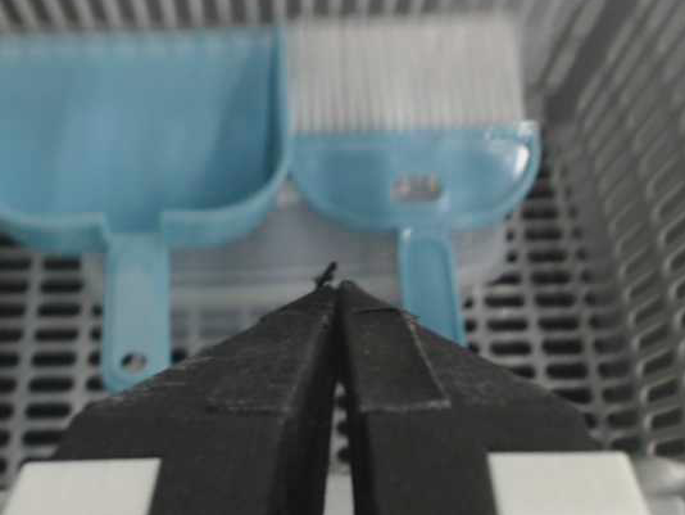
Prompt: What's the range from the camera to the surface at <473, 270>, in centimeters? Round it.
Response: Around 39 cm.

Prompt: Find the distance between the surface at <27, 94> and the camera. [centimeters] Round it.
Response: I'd say 42 cm.

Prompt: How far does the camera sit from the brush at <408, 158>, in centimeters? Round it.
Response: 41 cm or so.

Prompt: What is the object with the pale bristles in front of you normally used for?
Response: Sweeping up dust and crumbs

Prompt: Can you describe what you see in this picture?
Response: A blue dustpan and a matching brush with pale bristles lie side by side in a grey slotted basket, with your dark gripper fingers in the foreground.

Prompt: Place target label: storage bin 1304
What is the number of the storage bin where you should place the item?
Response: 1304

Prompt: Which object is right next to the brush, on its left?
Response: The blue dustpan

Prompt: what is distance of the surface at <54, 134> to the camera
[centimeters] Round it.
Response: That's 41 cm.

